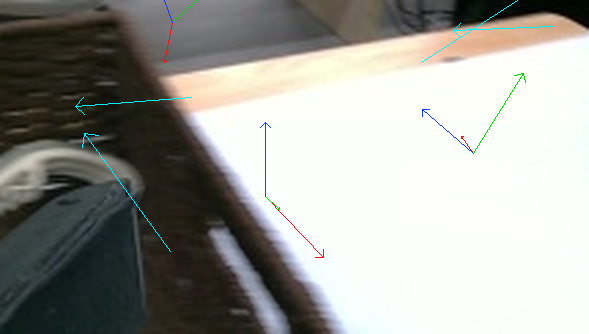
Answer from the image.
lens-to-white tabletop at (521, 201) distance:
17 in.
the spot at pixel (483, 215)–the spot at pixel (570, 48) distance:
14 in.
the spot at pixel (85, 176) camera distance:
15 in.
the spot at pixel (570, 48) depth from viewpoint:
26 in.
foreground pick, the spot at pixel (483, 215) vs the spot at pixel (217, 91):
The spot at pixel (483, 215).
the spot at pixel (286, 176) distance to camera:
17 in.
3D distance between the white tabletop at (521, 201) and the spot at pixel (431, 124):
4 in.
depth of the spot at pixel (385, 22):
76 in.
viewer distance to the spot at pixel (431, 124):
20 in.
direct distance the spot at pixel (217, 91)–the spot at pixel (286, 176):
6 in.
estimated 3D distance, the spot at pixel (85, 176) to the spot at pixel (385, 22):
66 in.
